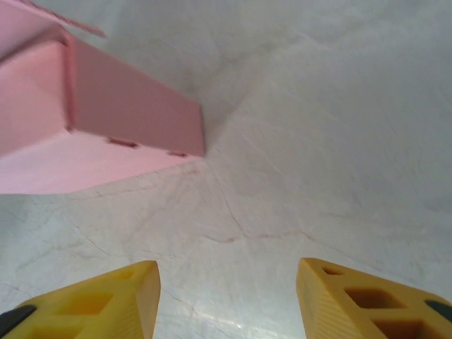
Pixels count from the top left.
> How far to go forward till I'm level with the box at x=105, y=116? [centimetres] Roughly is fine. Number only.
5
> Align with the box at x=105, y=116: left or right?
left
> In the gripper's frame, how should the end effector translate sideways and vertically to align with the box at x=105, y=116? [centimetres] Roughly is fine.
left: 5, up: 4
